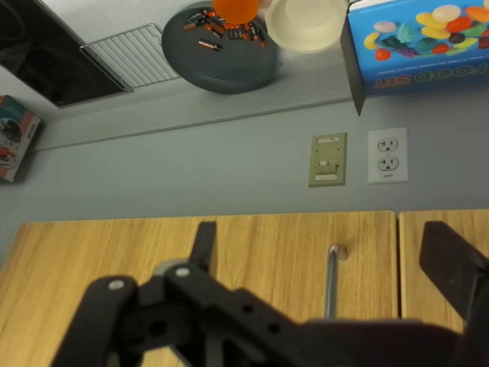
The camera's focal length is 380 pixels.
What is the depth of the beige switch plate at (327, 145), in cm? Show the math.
True span: about 6.7 cm
Edge pixels: (310, 159), (345, 160)
Span in pixels = sqrt((345 - 310)^2 + (160 - 159)^2) = 35 px
Depth = focal length * true span / span in pixels = 380 * 6.7 / 35 = 72.7 cm
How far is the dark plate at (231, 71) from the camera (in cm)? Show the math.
True span: about 25.4 cm
Edge pixels: (163, 31), (275, 68)
Span in pixels = sqrt((275 - 163)^2 + (68 - 31)^2) = 118 px
Depth = focal length * true span / span in pixels = 380 * 25.4 / 118 = 81.8 cm
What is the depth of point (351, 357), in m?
0.079
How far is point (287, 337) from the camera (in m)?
0.082
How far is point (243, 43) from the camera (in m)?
0.809
